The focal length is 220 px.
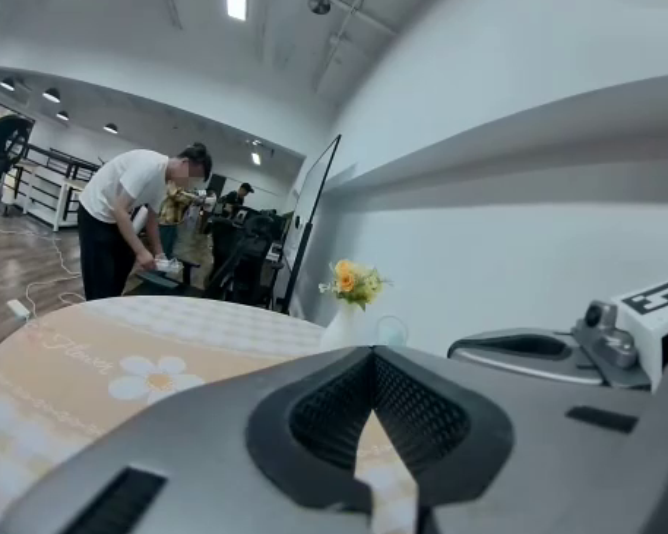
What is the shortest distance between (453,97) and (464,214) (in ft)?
1.253

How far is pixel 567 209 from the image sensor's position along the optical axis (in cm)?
31.0

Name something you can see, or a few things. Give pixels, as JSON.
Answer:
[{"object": "person", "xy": [133, 218]}]

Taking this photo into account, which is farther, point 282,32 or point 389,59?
point 282,32

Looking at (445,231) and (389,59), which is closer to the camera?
(445,231)

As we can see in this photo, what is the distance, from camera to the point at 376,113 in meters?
1.105

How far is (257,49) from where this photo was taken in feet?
6.436

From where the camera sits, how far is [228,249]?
5.032ft

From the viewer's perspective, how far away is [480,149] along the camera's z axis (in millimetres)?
493

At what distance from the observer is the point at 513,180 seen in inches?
17.45

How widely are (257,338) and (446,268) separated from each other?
61.0 centimetres

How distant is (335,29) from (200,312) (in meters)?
2.546

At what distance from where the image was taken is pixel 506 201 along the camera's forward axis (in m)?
0.466

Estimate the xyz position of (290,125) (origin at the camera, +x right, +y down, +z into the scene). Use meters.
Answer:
(-0.617, -1.796, 2.486)

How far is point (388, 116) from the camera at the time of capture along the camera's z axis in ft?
3.074

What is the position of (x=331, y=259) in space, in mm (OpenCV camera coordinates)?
(-24, -55, 1699)

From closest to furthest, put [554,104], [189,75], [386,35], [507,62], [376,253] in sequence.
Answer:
1. [554,104]
2. [507,62]
3. [376,253]
4. [386,35]
5. [189,75]

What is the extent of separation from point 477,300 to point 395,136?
28.73 inches
